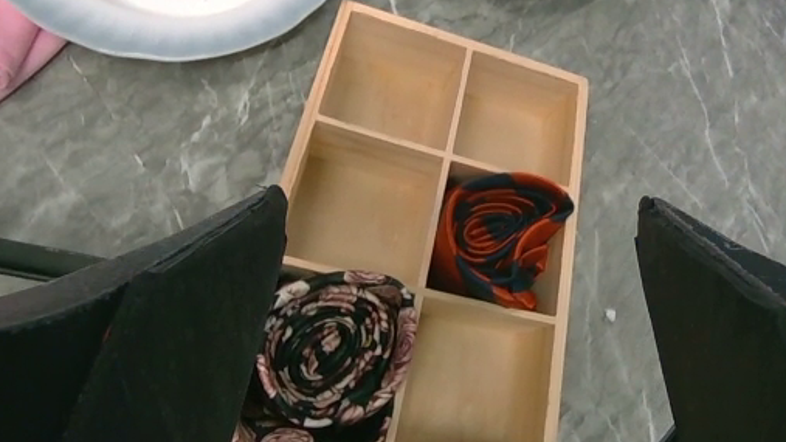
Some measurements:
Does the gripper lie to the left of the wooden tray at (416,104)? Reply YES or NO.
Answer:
NO.
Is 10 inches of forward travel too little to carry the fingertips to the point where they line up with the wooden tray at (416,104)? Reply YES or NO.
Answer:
NO.
